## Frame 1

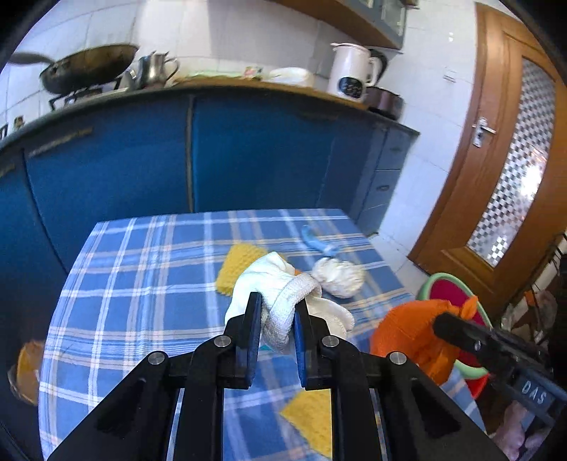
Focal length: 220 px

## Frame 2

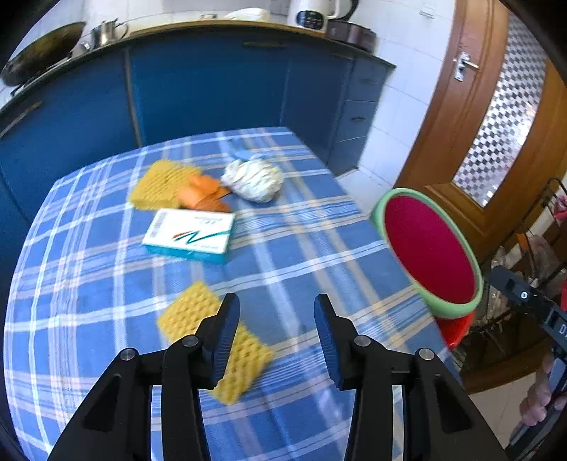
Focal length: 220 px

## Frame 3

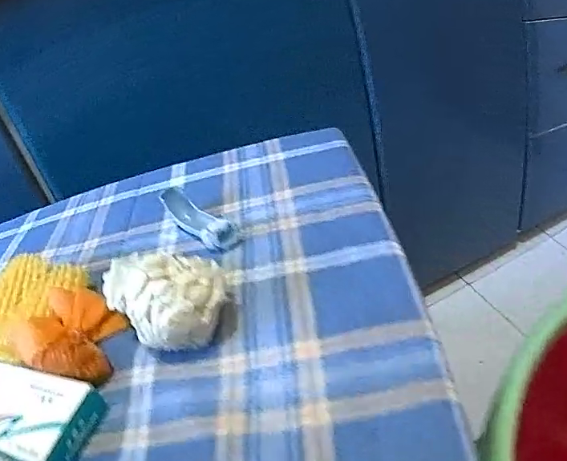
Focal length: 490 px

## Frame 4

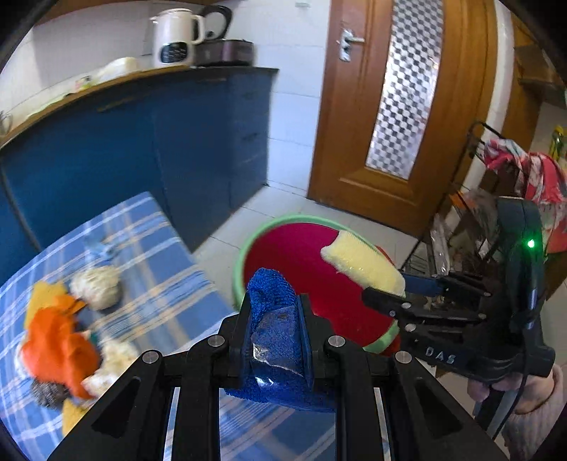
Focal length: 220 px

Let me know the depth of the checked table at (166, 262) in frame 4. 26.0 centimeters
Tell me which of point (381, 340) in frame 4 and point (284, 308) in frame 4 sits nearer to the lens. point (284, 308) in frame 4
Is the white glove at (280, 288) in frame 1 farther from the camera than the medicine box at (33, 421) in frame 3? nope
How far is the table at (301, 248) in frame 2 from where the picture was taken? 22.9 centimeters
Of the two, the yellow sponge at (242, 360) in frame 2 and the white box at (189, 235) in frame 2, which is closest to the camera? the yellow sponge
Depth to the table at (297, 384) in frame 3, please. 22.2 centimeters
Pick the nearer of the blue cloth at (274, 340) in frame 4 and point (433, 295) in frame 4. the blue cloth at (274, 340) in frame 4
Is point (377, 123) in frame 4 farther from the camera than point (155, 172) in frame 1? yep
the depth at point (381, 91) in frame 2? 93.6 centimeters
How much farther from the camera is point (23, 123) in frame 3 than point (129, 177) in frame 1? 14.9 centimeters
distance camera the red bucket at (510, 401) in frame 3 20.6 centimeters
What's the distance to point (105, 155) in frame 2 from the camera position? 36.8 centimeters
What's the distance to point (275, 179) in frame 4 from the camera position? 140.6 centimeters
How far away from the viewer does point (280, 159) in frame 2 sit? 34.0 centimeters
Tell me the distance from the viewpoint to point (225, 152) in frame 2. 34.0 centimeters
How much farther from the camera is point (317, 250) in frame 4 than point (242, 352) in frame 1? 32.7 centimeters
